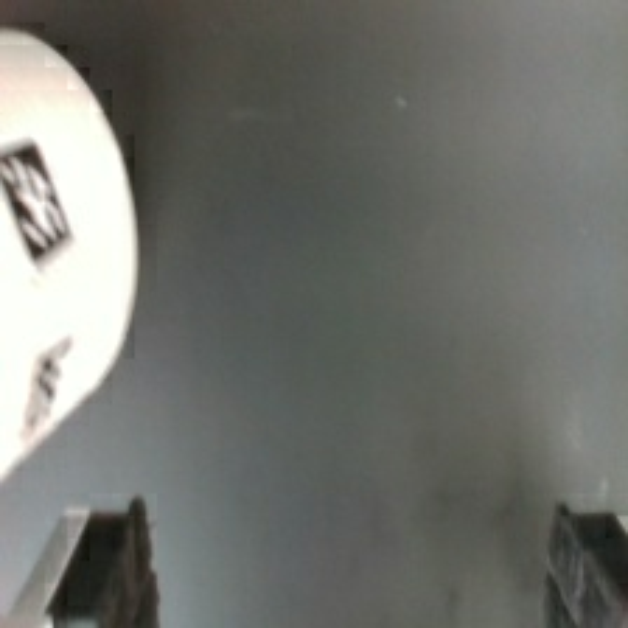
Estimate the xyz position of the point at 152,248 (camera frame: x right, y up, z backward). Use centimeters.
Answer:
(-7.2, 1.5, -19.2)

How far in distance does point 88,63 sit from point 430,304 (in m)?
0.156

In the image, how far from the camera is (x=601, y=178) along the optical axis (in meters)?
0.199

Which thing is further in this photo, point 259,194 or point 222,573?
point 222,573

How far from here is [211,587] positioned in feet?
0.721

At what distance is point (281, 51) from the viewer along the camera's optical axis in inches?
7.21

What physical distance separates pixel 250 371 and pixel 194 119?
0.067 metres

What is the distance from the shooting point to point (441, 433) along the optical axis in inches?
8.45

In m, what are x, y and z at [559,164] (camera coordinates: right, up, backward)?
(0.107, 0.036, -0.197)

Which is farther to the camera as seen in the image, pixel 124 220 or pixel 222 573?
pixel 222 573

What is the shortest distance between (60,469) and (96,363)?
5.3cm

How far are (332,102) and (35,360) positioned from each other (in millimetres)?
121

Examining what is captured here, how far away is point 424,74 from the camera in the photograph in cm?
18.8

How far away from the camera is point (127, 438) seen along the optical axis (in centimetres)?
20.5

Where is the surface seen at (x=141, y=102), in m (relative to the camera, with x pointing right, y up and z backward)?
(-0.073, 0.048, -0.183)

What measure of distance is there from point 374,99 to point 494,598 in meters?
0.157

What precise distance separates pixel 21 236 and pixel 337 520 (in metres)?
0.149

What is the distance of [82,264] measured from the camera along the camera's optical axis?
0.507 feet

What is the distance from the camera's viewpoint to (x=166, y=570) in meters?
0.217

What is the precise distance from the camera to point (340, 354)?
0.673 feet
